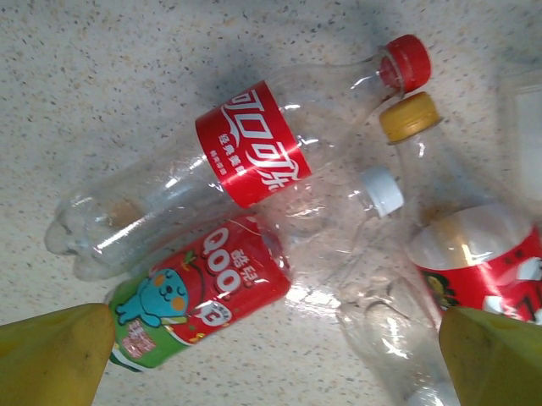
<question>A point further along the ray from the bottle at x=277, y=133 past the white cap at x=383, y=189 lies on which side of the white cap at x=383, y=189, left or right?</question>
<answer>right</answer>
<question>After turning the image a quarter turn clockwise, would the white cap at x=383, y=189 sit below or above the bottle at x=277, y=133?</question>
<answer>below</answer>
